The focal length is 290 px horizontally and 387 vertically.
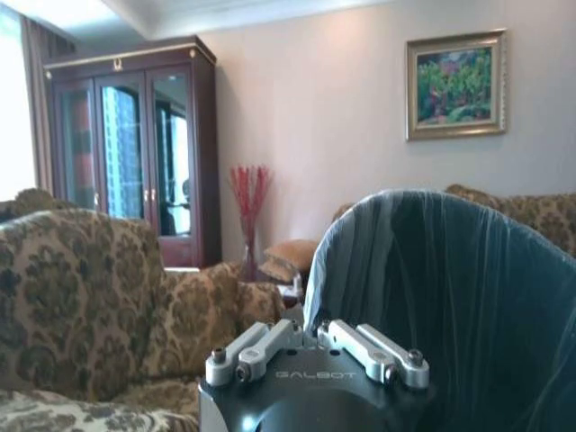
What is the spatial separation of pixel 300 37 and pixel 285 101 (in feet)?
1.53

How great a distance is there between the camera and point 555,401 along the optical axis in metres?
0.23

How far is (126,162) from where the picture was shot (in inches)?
107.41

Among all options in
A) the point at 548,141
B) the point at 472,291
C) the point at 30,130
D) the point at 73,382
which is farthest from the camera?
the point at 30,130

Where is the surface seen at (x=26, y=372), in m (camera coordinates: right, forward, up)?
(-0.773, 0.849, -0.343)

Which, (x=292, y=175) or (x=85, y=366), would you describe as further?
(x=292, y=175)

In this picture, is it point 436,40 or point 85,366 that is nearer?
point 85,366

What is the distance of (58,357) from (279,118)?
2263 millimetres

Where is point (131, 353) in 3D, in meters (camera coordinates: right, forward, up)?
(-0.686, 1.246, -0.442)

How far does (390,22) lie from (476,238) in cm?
281.7

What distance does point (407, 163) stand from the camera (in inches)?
103.89

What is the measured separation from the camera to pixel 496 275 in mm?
245

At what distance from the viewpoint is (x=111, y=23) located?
283.3cm

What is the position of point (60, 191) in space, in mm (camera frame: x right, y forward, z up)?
(-2209, 2783, 176)

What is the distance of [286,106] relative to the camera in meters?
2.82

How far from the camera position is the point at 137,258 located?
4.588 feet

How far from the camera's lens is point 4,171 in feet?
8.40

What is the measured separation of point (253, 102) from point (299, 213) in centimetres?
93.9

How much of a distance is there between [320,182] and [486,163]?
1440 mm

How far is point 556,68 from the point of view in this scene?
7.914 ft

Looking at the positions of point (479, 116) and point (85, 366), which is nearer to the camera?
point (85, 366)

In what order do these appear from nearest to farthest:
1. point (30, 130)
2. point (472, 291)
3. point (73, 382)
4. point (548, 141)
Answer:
point (472, 291) → point (73, 382) → point (548, 141) → point (30, 130)

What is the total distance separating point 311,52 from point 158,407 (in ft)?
8.19
